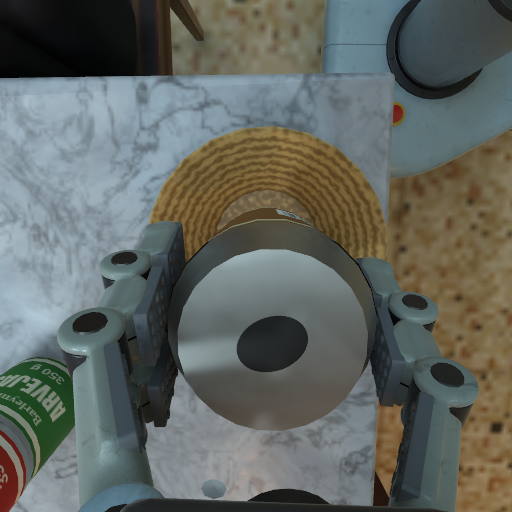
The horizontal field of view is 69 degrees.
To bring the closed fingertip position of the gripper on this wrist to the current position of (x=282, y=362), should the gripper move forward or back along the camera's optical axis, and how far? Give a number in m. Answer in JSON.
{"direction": "back", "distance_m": 0.040}

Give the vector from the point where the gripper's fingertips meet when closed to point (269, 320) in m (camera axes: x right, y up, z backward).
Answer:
(-0.002, -0.007, 0.042)

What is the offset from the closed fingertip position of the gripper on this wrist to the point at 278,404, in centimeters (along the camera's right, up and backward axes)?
(0.1, -3.2, 3.7)

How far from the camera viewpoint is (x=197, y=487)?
0.35m

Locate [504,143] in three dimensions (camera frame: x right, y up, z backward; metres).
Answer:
(0.666, 0.301, -1.005)

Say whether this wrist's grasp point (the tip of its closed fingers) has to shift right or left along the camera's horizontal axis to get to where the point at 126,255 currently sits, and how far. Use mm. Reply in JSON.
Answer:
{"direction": "left", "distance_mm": 45}

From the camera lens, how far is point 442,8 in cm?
54.3

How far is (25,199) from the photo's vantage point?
30.6 centimetres

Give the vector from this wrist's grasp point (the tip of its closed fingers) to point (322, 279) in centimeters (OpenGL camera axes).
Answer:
(1.3, 0.4, 4.4)

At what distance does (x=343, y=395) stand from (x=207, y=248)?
0.190 ft

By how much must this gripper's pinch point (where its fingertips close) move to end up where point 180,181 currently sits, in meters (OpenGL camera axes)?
(-0.055, 0.059, -0.100)

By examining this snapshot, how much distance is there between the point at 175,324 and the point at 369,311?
5.6cm

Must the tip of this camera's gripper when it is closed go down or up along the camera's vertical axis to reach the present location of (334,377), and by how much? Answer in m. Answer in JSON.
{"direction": "down", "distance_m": 0.024}

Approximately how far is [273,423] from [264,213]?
0.08 m

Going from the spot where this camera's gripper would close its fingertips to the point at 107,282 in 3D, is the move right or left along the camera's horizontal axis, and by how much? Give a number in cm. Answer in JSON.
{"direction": "left", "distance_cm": 4.9}

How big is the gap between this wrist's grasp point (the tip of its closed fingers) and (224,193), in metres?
0.15

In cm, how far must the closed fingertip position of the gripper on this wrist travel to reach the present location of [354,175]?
12.7

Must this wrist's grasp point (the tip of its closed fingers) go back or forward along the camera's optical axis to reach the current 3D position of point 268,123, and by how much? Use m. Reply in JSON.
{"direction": "forward", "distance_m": 0.146}

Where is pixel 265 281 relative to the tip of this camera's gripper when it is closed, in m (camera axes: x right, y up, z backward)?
(-0.003, 0.004, 0.043)

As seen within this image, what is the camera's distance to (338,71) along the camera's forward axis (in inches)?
29.22
